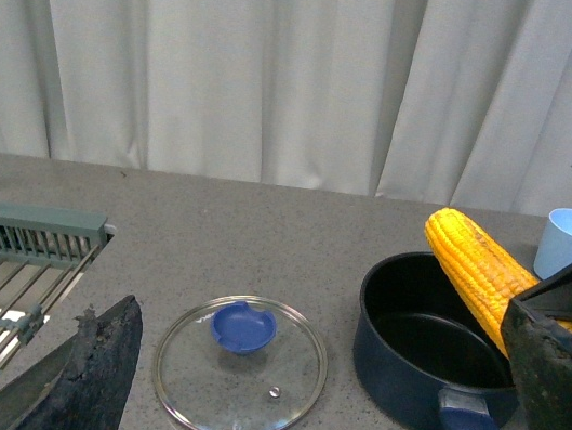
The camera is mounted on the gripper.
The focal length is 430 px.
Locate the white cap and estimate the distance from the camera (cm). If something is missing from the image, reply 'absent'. absent
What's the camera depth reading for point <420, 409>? 34.3 cm
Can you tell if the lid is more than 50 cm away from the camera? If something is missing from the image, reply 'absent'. no
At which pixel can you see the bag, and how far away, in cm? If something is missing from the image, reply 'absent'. absent
